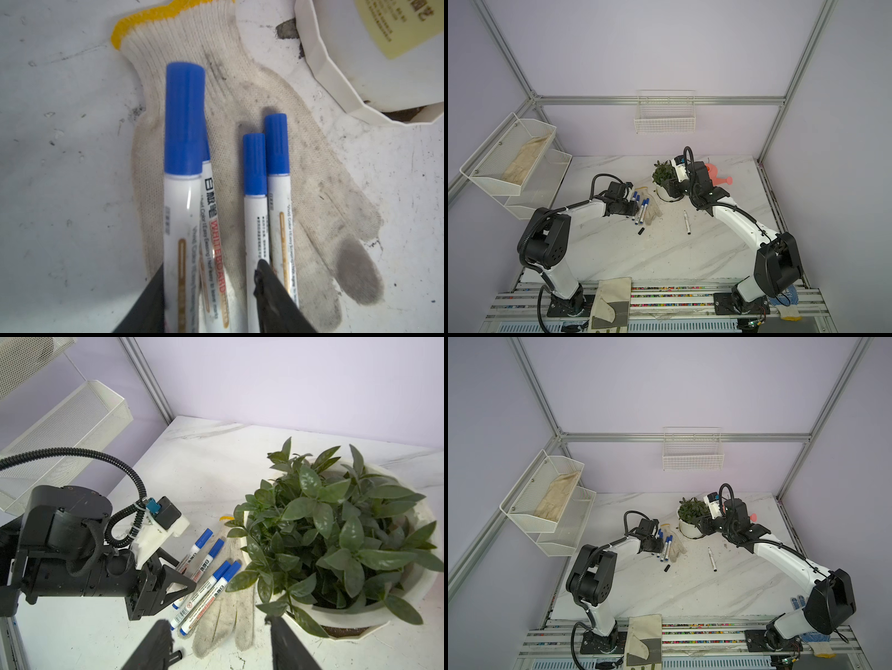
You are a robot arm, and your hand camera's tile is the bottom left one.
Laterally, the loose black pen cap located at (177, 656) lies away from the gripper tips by 59 mm left.
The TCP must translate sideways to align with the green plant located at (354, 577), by 91 mm right.
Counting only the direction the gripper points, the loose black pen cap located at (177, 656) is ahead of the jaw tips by 123 mm.
